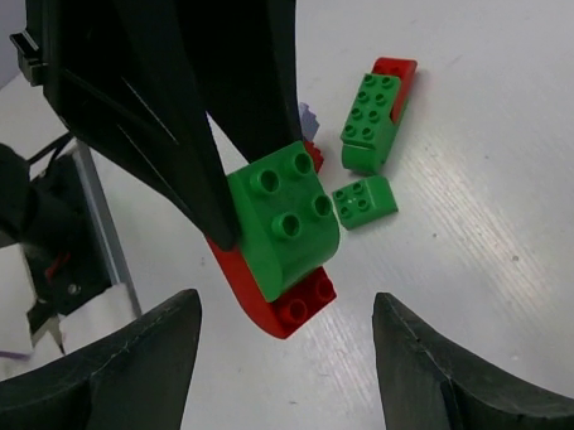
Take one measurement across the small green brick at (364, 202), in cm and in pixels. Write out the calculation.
Real span ~ 3.5 cm
Endpoints: (356, 181), (371, 220)
Span in the image = sqrt((371 - 356)**2 + (220 - 181)**2) = 42 px
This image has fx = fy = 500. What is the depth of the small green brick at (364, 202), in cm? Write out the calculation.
Distance from the camera = focal length * real span / span in the image = 500 * 3.5 / 42 = 41.7 cm
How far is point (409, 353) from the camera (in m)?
0.095
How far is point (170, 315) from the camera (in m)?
0.117
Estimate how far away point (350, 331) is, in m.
0.403
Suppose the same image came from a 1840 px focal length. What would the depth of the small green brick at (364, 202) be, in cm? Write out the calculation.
Distance from the camera = focal length * real span / span in the image = 1840 * 3.5 / 42 = 153.3 cm
